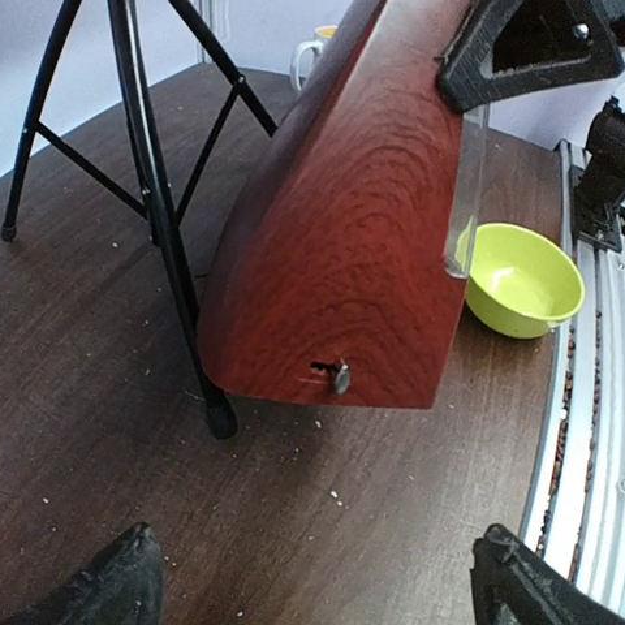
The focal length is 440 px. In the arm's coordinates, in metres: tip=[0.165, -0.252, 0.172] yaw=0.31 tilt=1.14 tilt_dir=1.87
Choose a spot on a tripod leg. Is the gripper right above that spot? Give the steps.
Tripod leg: at (65, 20)
Spot straight below the gripper: (309, 606)
Offset right in the image: about -0.178 m
Offset up in the image: about 0.284 m
Image right, in the arm's axes = (cos(yaw), sin(yaw)) = (cos(0.31), sin(0.31)) = (0.952, 0.305)
Image up, in the arm's axes = (-sin(yaw), cos(yaw)) = (-0.305, 0.952)
Move = offset right * image right + offset up * image up = -0.178 * (0.952, 0.305) + 0.284 * (-0.305, 0.952) = (-0.256, 0.216) m
New position = tip + move = (0.165, -0.252) + (-0.256, 0.216) = (-0.091, -0.036) m
Distance to move = sqrt((-0.256)^2 + 0.216^2) = 0.335 m
Lined up (within 0.02 m)? 0.335 >= 0.02, so no
